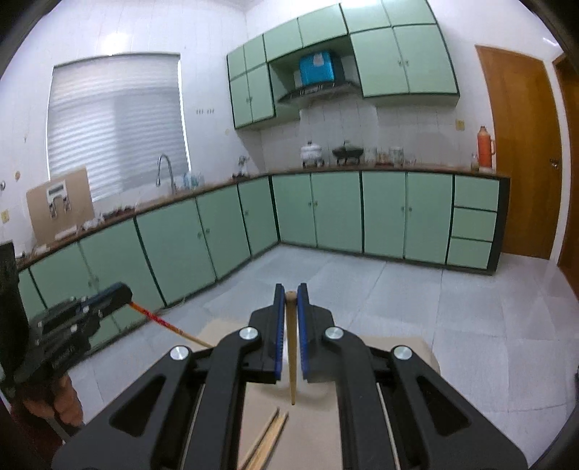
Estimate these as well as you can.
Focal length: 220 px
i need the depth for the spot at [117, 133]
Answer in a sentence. Relative to the camera, the spot at [117, 133] sits at a depth of 1.3m.
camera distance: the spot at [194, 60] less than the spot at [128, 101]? no
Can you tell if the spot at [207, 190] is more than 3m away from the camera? no
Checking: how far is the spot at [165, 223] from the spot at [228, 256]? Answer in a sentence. The straight-line distance between the spot at [165, 223] and the spot at [228, 256] is 0.6m.
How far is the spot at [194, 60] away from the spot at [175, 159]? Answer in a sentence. The direct distance between the spot at [194, 60] and the spot at [175, 159] works out to 1.2m.
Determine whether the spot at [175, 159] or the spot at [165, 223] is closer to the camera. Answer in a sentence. Comparing the spot at [175, 159] with the spot at [165, 223], the nearer to the camera is the spot at [165, 223].
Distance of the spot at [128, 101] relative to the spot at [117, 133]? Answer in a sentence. The estimated distance from the spot at [128, 101] to the spot at [117, 133] is 0.3m.
